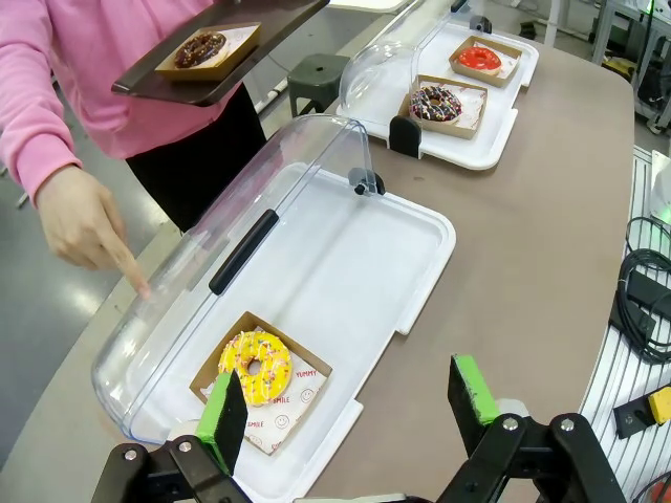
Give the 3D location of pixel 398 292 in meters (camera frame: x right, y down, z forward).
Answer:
(0.085, 0.049, 0.499)

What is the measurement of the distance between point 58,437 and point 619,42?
12.729 feet

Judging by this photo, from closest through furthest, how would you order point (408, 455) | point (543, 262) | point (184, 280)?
point (184, 280), point (408, 455), point (543, 262)

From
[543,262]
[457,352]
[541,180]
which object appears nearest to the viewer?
[457,352]

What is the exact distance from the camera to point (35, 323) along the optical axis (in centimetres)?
166.6

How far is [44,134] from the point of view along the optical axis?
324 millimetres

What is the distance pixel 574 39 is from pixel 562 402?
297.3cm

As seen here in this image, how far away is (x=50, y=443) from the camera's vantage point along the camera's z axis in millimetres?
1236

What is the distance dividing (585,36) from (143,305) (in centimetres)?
331.0

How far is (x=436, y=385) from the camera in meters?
0.437

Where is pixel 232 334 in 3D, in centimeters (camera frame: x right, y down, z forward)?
(-13.3, 10.2, 47.5)

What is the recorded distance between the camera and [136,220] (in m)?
1.917

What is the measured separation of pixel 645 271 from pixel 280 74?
2358 millimetres

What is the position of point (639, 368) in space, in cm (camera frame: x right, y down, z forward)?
(55.3, 20.4, 50.8)

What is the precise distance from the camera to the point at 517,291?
1.564 feet

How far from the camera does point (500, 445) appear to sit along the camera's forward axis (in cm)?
8.2

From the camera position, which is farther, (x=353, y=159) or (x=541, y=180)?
(x=541, y=180)

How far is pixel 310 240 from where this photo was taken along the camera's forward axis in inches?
22.00

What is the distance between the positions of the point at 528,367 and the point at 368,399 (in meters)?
0.209

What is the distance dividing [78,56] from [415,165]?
0.593 metres

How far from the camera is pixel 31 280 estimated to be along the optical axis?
183.4 cm

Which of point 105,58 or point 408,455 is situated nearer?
point 408,455
